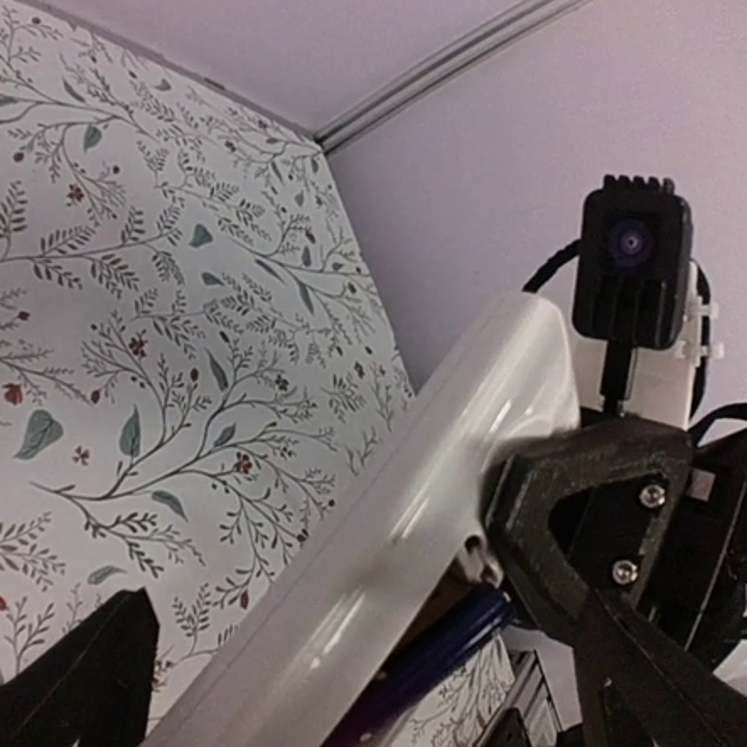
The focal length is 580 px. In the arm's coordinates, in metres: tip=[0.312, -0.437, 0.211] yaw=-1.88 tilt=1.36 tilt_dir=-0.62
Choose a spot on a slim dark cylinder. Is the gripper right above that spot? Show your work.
Slim dark cylinder: pixel (479, 621)
Where the gripper would land: (366, 631)
Error right in the image ≈ 0.015 m
Error up in the image ≈ 0.003 m
Image right, in the arm's axes = (cos(yaw), sin(yaw)) = (cos(-1.88), sin(-1.88)) = (-0.304, -0.953)
Image up, in the arm's axes = (-sin(yaw), cos(yaw)) = (0.953, -0.304)
Move = error right · image right + error up · image up = 0.015 · (-0.304, -0.953) + 0.003 · (0.953, -0.304) = (-0.002, -0.015) m
New position = tip + move = (0.312, -0.437) + (-0.002, -0.015) = (0.310, -0.452) m
Distance to move = √((-0.002)² + (-0.015)²) = 0.015 m
Lined up (within 0.02 m)? 0.015 < 0.02, so yes
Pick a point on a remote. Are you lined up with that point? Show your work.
Remote: pixel (386, 528)
Where the gripper would land: (366, 631)
Error right in the image ≈ -0.014 m (as if seen from straight overhead; perspective puts the point's pixel right of the landing spot)
Error up in the image ≈ 0.012 m
Image right, in the arm's axes = (cos(yaw), sin(yaw)) = (cos(-1.88), sin(-1.88)) = (-0.304, -0.953)
Image up, in the arm's axes = (-sin(yaw), cos(yaw)) = (0.953, -0.304)
Move = error right · image right + error up · image up = -0.014 · (-0.304, -0.953) + 0.012 · (0.953, -0.304) = (0.016, 0.010) m
New position = tip + move = (0.312, -0.437) + (0.016, 0.010) = (0.328, -0.427) m
Distance to move = √(0.016² + 0.010²) = 0.019 m
Lined up (within 0.02 m)? 0.019 < 0.02, so yes
